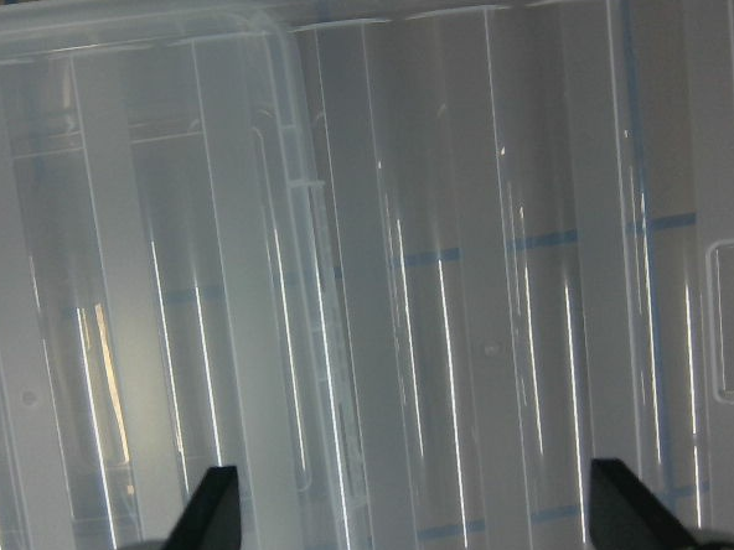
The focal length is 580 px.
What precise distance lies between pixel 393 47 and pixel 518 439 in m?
0.22

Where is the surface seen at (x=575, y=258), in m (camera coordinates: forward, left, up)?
(0.301, -0.109, 0.009)

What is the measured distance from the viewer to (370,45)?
288mm

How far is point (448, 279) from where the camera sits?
301mm

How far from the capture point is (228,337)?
0.31 metres

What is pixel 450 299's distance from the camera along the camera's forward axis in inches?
11.89

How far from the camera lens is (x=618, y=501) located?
0.423 feet

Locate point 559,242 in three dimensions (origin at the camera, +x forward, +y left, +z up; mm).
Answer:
(300, -100, 17)

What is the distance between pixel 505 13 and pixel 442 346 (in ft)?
0.56

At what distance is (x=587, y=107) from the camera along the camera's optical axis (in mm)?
291

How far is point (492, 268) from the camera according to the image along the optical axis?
301 mm

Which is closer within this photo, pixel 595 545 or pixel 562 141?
pixel 595 545

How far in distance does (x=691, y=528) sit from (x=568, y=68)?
259 millimetres

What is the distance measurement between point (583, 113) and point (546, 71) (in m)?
0.03

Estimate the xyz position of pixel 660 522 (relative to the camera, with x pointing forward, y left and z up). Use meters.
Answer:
(0.115, -0.058, -0.049)

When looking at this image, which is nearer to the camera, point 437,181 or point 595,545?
point 595,545

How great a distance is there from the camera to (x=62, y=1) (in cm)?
27.1

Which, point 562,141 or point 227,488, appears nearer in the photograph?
point 227,488

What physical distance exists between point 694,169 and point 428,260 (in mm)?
145

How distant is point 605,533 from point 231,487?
0.293 feet

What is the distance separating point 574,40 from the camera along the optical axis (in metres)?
0.29
